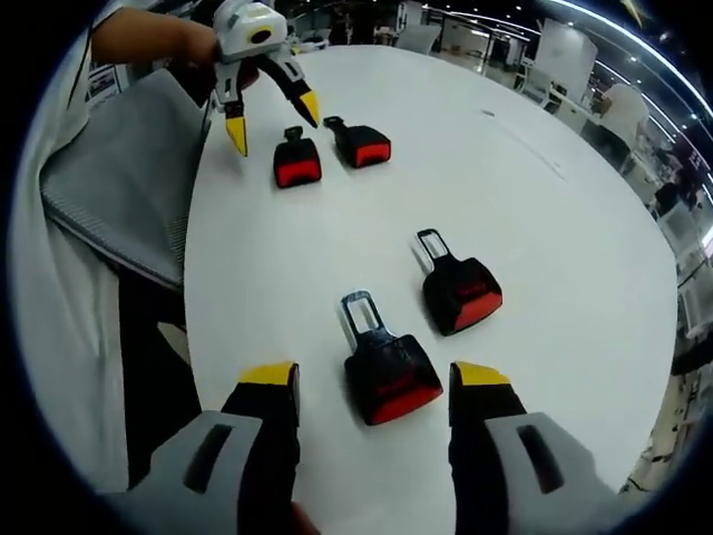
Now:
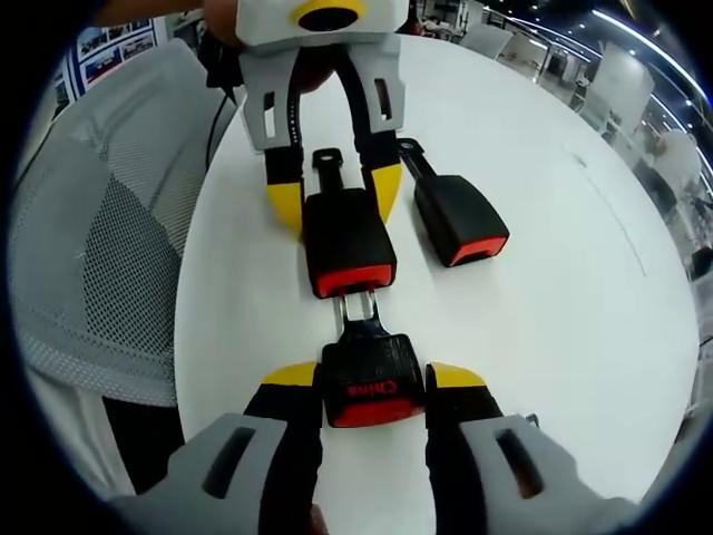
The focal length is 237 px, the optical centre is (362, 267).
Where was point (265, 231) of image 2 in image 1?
[238, 175]
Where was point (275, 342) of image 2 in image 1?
[246, 217]
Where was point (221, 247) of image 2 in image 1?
[211, 188]
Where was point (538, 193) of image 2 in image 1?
[428, 131]
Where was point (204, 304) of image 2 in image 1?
[201, 214]
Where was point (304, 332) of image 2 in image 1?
[262, 209]
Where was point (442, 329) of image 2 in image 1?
[345, 195]
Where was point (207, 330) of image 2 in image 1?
[204, 225]
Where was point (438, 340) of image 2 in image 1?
[342, 200]
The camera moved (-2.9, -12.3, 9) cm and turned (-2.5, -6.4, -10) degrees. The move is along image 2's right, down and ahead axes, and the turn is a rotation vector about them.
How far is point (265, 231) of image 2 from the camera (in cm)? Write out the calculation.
Match in image 1: (238, 175)
Lens distortion: too large to triangulate
Depth by eye ≈ 17.0 cm
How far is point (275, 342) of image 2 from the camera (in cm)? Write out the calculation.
Match in image 1: (246, 217)
Lens distortion: too large to triangulate
Depth by eye ≈ 13.1 cm
